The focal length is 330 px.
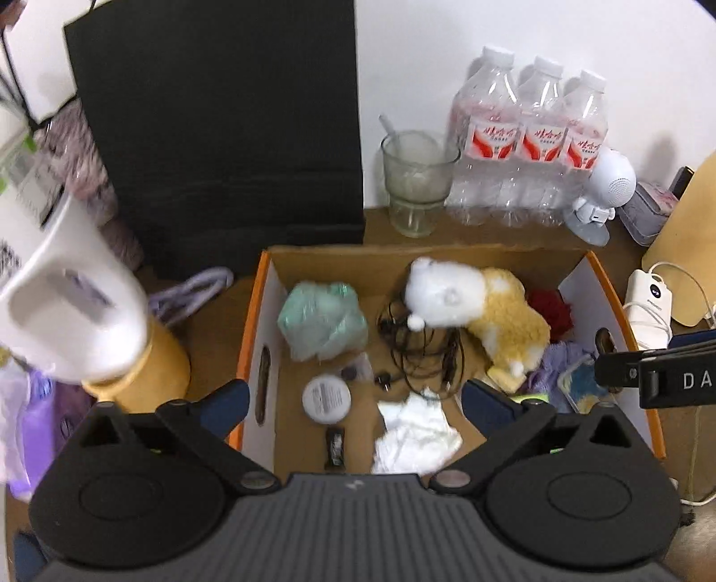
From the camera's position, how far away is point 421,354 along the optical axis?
0.977ft

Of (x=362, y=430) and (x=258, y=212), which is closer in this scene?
(x=362, y=430)

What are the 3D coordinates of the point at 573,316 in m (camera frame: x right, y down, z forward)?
(0.233, 0.018, 0.305)

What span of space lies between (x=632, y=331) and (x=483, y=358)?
149 millimetres

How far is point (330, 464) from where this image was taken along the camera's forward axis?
0.790 ft

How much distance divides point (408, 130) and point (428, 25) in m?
0.132

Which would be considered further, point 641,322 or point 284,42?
point 641,322

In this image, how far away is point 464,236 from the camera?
0.397 metres

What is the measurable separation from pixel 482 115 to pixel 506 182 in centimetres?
9.7

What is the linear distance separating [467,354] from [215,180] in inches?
11.08

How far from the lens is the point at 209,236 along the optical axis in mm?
323

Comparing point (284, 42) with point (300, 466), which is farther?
point (300, 466)

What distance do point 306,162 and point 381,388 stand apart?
202mm

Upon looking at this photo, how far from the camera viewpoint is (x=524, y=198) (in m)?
0.378

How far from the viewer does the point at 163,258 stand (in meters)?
0.340

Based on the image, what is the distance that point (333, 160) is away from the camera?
0.848 ft

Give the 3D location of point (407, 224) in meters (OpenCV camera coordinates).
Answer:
(0.059, -0.088, 0.382)

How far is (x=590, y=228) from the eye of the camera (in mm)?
392

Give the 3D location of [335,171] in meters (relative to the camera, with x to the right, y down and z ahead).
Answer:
(-0.018, -0.108, 0.267)

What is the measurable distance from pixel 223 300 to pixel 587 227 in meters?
0.493

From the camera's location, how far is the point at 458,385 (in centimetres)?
27.9

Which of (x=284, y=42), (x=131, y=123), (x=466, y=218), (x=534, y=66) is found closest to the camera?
(x=284, y=42)

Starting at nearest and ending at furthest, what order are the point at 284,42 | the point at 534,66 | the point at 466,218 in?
the point at 284,42 < the point at 534,66 < the point at 466,218
